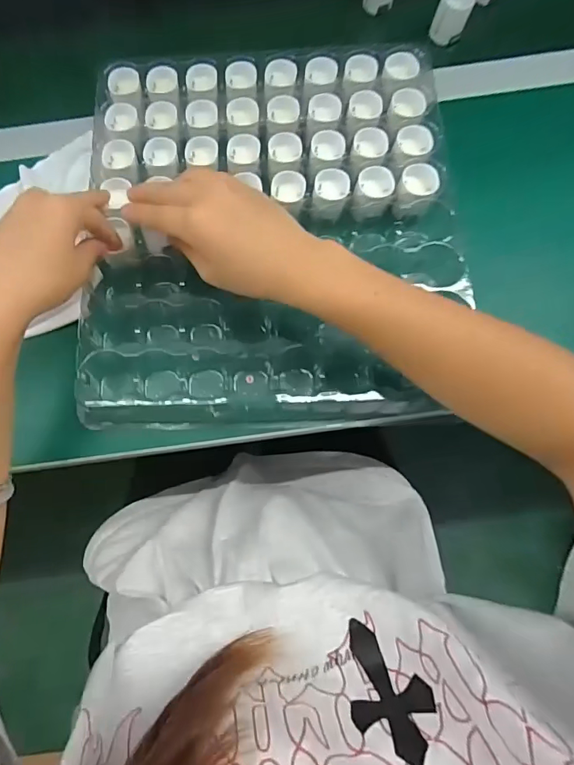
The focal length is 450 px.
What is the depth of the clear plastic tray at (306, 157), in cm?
38.6
